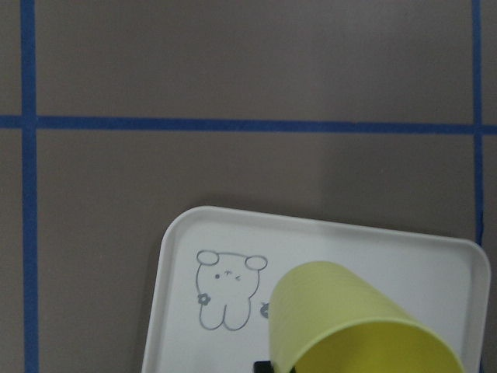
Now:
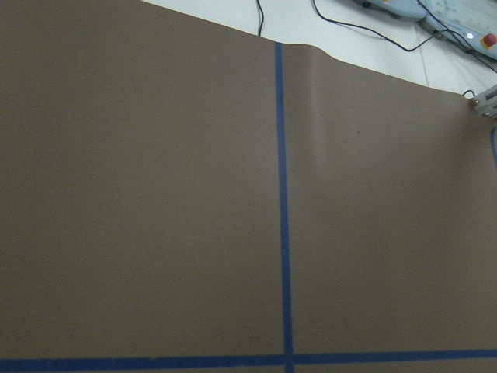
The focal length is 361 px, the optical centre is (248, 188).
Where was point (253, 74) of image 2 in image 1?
out of view
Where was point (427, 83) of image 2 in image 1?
out of view
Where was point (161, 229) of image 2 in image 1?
[332, 34]
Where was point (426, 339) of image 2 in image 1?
out of view
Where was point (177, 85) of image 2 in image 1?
out of view
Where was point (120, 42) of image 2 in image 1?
out of view
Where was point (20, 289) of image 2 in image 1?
[218, 90]
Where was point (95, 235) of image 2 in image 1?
[273, 39]
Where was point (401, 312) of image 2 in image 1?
out of view
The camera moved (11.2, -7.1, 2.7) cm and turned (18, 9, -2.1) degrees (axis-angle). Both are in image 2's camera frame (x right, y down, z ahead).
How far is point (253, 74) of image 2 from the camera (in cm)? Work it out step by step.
In image 1: out of view, so can't triangulate
Depth by eye ≈ 46.2 cm
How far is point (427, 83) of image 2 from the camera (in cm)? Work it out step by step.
In image 1: out of view, so can't triangulate
Depth by eye ≈ 77.0 cm
